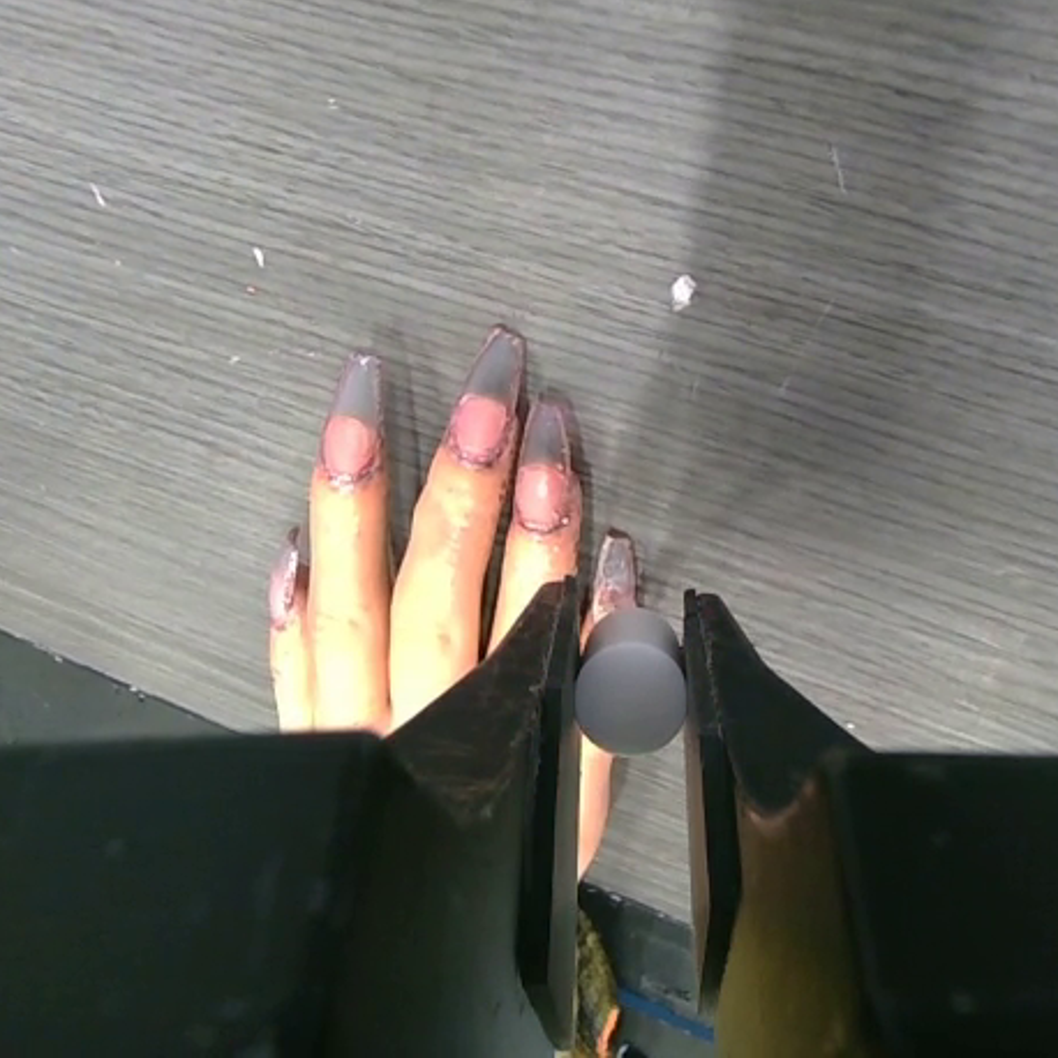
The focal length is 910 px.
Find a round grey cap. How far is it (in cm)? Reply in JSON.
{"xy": [631, 682], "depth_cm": 12.1}
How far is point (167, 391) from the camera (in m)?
0.191
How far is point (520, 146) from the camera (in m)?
0.131
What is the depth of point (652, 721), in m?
0.122
